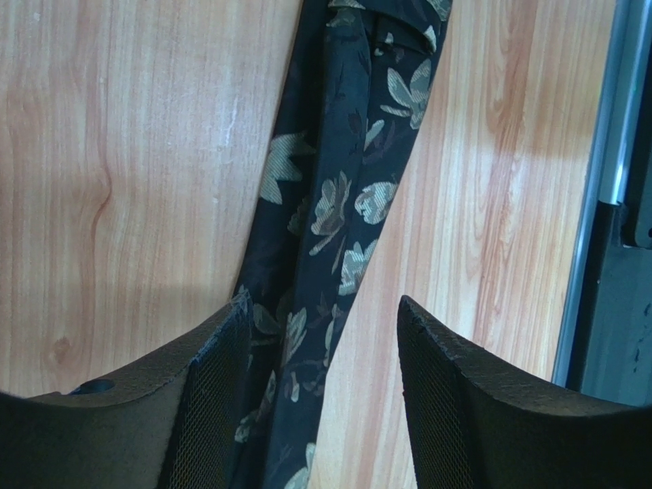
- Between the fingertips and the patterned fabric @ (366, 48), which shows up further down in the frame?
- the fingertips
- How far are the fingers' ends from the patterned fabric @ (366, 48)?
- 0.105 m
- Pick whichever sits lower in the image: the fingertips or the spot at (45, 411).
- the spot at (45, 411)
